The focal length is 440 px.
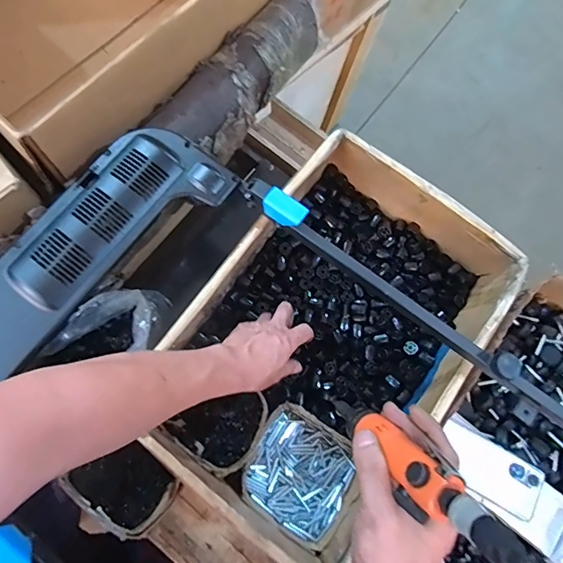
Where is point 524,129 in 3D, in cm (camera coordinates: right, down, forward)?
(93.0, -58.9, 170.0)

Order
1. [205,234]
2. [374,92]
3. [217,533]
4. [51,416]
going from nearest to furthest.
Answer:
[51,416] < [217,533] < [205,234] < [374,92]

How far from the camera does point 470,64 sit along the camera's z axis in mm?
1735

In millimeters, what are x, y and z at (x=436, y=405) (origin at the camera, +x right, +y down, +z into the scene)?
(198, 158, 595)

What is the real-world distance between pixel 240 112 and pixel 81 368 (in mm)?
435

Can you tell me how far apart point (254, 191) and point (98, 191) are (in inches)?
7.77

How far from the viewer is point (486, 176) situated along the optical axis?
5.606 feet

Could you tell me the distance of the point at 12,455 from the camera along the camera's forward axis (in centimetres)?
31.4

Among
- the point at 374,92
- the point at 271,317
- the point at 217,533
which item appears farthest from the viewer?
the point at 374,92

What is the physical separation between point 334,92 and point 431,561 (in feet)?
3.76

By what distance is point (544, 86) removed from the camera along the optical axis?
1.75m

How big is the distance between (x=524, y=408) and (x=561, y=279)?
9.47 inches

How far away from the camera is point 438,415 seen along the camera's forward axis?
0.59m

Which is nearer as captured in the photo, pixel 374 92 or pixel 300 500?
pixel 300 500

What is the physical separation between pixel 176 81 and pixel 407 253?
467 mm

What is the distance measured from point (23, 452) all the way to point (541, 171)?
6.175ft

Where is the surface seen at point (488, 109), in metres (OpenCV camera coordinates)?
(0.797, -0.670, 1.695)

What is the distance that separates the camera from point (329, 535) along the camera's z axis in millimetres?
624

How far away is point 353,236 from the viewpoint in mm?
739

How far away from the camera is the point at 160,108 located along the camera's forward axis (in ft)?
2.10

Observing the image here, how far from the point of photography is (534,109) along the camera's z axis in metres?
1.72

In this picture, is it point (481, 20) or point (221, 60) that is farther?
point (481, 20)

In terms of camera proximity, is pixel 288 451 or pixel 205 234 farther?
pixel 205 234
